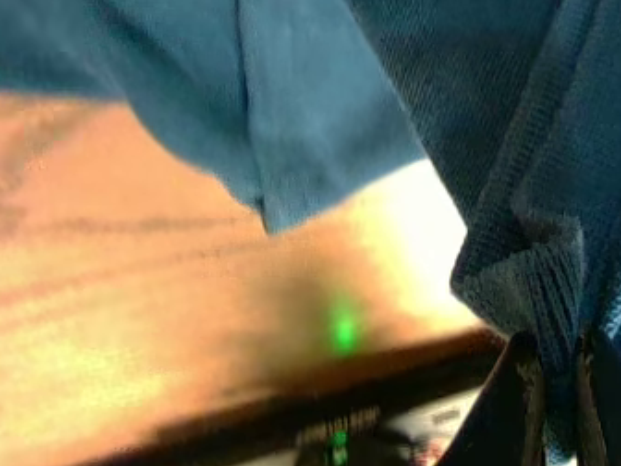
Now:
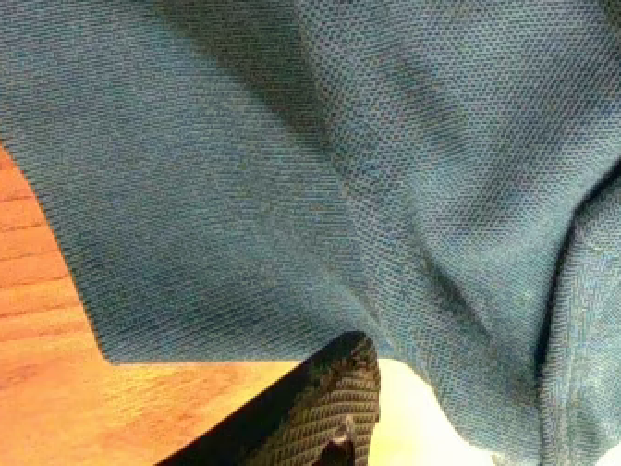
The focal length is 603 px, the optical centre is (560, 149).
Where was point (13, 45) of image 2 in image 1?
out of view
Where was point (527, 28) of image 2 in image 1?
out of view
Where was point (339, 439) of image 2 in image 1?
on the gripper
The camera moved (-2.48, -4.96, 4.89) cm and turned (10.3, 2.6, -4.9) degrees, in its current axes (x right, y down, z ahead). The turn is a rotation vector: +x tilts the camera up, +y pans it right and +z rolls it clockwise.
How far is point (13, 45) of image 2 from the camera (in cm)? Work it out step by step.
In image 1: out of view, so can't triangulate
Depth ≈ 10.5 cm
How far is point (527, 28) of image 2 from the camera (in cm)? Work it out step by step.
In image 1: out of view, so can't triangulate
Depth ≈ 12.1 cm
